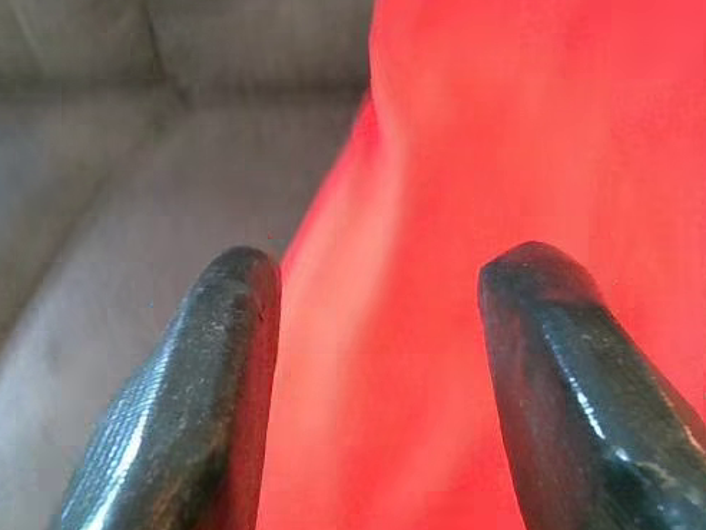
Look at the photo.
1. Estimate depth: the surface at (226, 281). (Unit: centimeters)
approx. 8.0cm
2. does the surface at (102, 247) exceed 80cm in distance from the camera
no
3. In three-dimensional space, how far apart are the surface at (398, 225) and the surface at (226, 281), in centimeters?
approx. 15.6cm
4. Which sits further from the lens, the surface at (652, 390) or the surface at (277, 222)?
the surface at (277, 222)
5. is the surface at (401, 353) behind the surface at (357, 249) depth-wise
no
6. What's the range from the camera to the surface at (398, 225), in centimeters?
approx. 23.0cm
